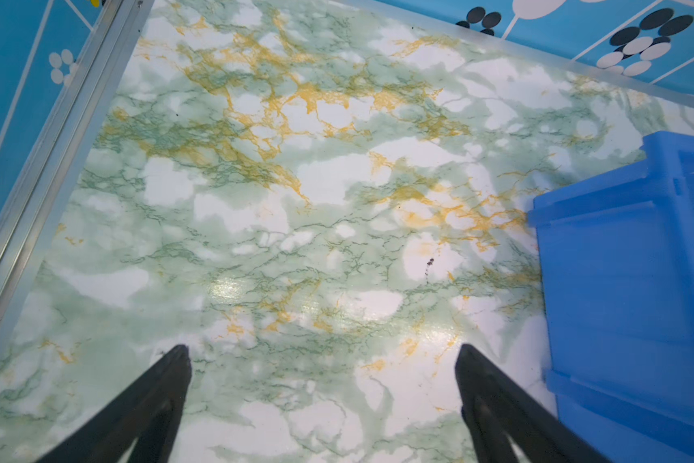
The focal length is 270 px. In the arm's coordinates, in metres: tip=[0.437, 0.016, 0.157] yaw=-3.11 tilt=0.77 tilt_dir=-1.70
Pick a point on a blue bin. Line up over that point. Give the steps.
Blue bin: pixel (614, 225)
Where the gripper would land: (288, 321)
Error right in the picture ≈ 0.239 m
Error up in the picture ≈ 0.066 m
Picture right, in the arm's axes = (cos(yaw), sin(yaw)) = (cos(-3.11), sin(-3.11)) = (-1.000, -0.032)
Picture up, in the arm's axes = (-sin(yaw), cos(yaw)) = (0.032, -1.000)
Move = error right × picture right + error up × picture up = 0.239 × (-1.000, -0.032) + 0.066 × (0.032, -1.000) = (-0.237, -0.074) m
Goal = tip + move = (0.437, 0.016) + (-0.237, -0.074) = (0.200, -0.058) m
Length of the move = √((-0.237)² + (-0.074)²) = 0.248 m
Lined up already (within 0.02 m)? 0.248 ≥ 0.02, so no
